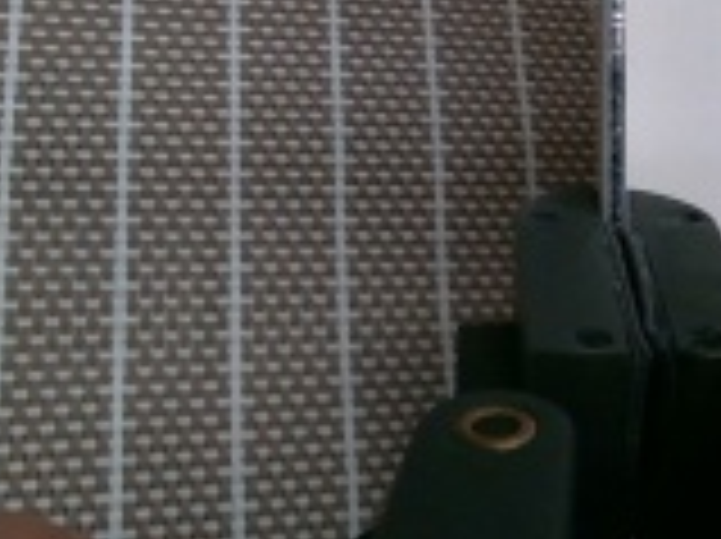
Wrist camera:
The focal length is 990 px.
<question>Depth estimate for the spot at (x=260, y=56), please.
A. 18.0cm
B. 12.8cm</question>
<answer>B. 12.8cm</answer>
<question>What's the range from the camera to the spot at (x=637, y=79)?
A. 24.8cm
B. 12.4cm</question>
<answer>B. 12.4cm</answer>
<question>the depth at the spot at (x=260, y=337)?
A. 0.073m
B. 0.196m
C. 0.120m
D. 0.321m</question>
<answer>C. 0.120m</answer>
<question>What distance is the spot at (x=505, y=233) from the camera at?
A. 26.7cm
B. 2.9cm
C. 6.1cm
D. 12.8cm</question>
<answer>D. 12.8cm</answer>
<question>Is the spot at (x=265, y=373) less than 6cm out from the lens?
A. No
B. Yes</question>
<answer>A. No</answer>
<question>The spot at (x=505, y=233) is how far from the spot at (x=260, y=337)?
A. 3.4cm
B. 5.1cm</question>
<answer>A. 3.4cm</answer>
